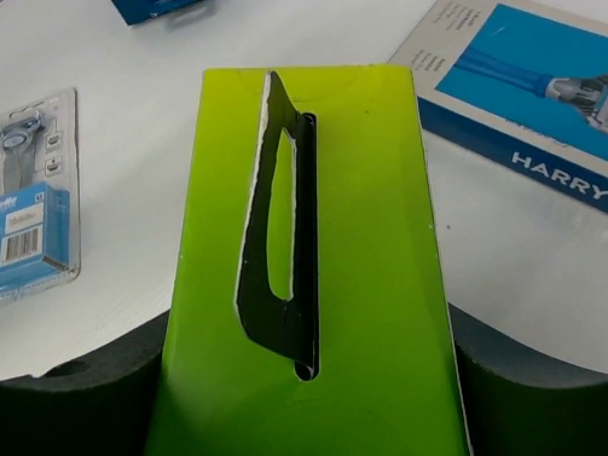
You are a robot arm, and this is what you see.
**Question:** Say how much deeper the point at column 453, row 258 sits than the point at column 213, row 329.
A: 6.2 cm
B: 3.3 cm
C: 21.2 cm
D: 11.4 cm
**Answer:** C

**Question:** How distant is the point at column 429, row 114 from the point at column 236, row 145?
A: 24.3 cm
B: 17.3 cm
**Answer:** A

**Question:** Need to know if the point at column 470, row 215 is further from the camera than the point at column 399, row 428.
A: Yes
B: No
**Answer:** A

